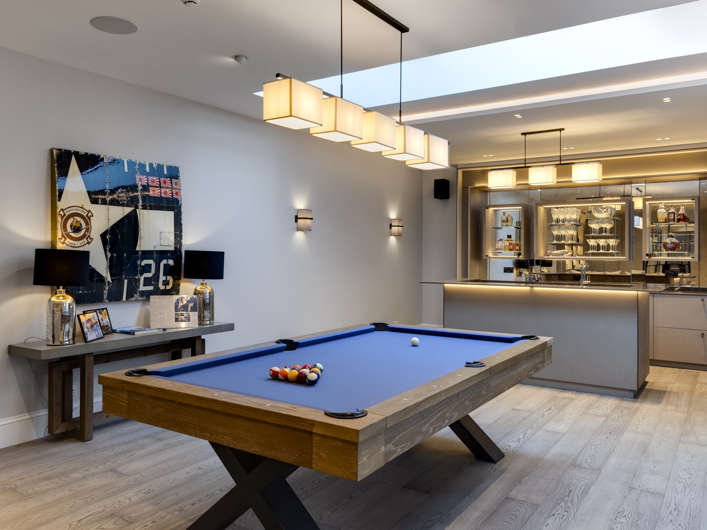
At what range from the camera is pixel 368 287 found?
294 inches

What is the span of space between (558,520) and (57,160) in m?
3.88

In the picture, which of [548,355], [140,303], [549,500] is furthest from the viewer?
[140,303]

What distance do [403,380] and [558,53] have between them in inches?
134

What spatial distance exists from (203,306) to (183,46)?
2.10 metres

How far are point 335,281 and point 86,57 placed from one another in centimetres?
380

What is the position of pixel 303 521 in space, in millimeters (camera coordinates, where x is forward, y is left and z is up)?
(2351, 209, -1066)

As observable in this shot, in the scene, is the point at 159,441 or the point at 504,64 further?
the point at 504,64

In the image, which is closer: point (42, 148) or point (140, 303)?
point (42, 148)

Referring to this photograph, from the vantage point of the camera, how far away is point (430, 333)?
155 inches

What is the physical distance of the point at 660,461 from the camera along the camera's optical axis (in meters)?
3.69

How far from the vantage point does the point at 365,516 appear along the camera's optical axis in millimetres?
2816

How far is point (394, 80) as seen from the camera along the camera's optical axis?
5.52 m

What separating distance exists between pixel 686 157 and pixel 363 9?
18.0 feet

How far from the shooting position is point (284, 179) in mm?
6050

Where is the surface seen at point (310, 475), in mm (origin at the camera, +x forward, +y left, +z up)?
(3317, 252, -1235)

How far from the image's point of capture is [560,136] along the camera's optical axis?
21.2 feet

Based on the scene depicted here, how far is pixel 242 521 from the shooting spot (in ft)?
9.04

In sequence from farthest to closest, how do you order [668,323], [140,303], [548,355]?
[668,323]
[140,303]
[548,355]

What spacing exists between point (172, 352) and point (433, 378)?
2926 mm

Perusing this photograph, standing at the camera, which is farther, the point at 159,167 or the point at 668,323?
the point at 668,323

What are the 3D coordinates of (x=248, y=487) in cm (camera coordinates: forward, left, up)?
(233, 43, -92)

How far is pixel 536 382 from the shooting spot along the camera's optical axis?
5759 mm
